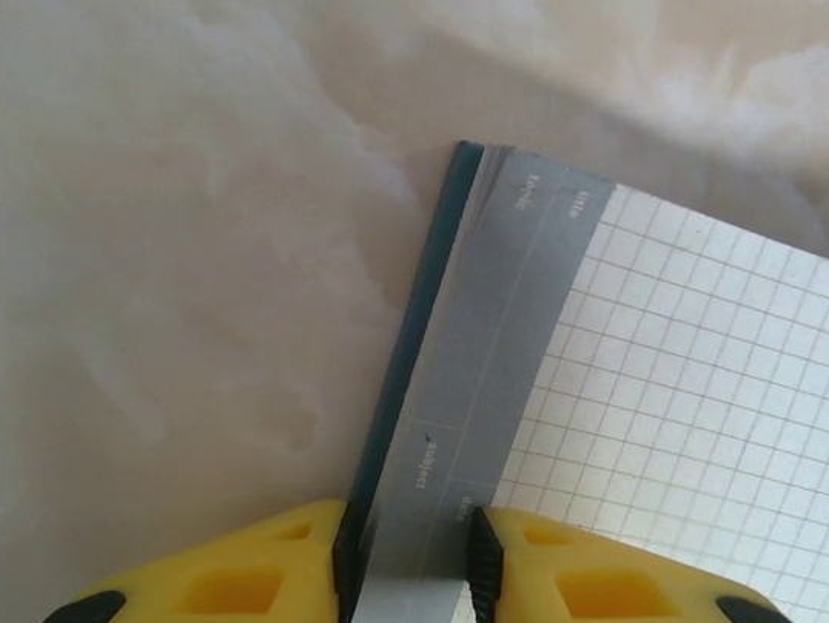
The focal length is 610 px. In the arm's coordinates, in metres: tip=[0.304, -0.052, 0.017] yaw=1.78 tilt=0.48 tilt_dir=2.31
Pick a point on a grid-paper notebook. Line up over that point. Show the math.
Grid-paper notebook: pixel (649, 375)
Going straight down, the gripper lands at: (408, 519)
Error right in the picture ≈ 0.049 m
Error up in the picture ≈ 0.018 m
Picture right, in the arm's axes = (cos(yaw), sin(yaw)) = (cos(1.78), sin(1.78)) = (-0.208, 0.978)
Picture up, in the arm's axes = (-sin(yaw), cos(yaw)) = (-0.978, -0.208)
Move = error right × picture right + error up × picture up = 0.049 × (-0.208, 0.978) + 0.018 × (-0.978, -0.208) = (-0.028, 0.044) m
Target = tip + move = (0.304, -0.052) + (-0.028, 0.044) = (0.276, -0.008) m
Distance to move = √((-0.028)² + 0.044²) = 0.052 m
Lined up before moving (within 0.02 m)? 0.052 ≥ 0.02, so no
